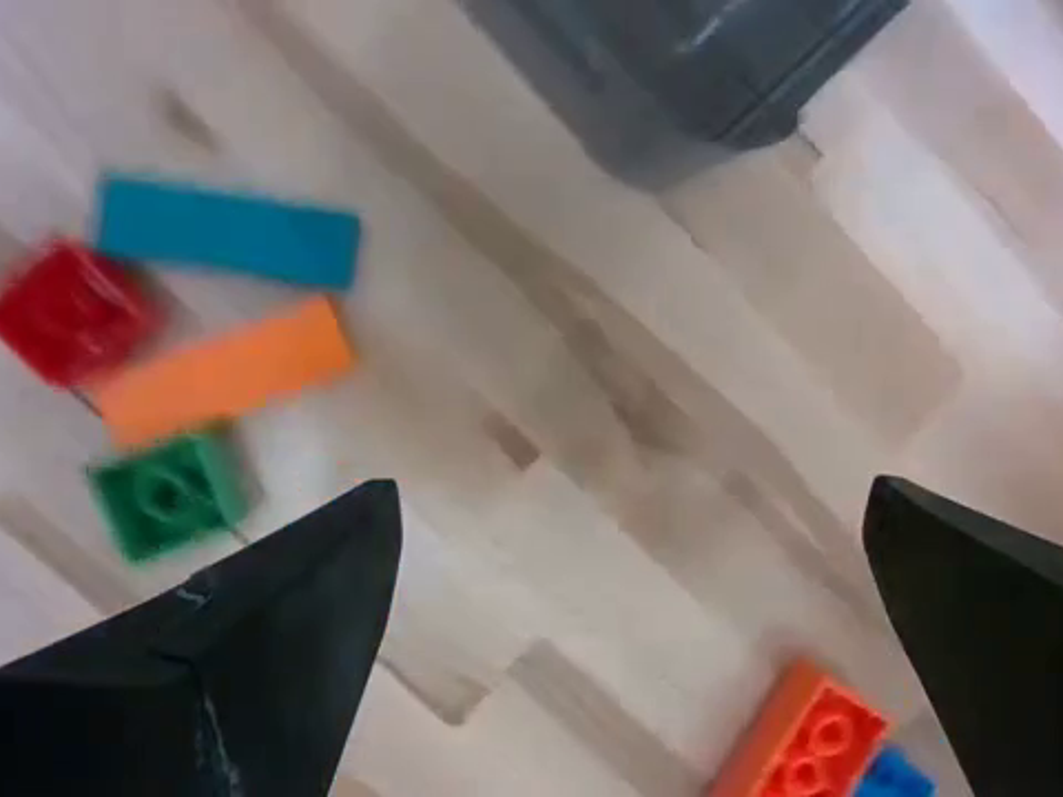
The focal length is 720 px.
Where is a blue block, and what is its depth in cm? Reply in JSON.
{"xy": [169, 222], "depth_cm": 20.5}
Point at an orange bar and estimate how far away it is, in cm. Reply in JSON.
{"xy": [282, 355], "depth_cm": 21.1}
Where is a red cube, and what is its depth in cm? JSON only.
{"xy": [69, 311], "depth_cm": 19.5}
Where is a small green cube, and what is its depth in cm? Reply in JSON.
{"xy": [169, 490], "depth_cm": 20.3}
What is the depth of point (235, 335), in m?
0.21
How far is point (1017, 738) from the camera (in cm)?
7.6
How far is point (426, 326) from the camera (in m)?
0.23
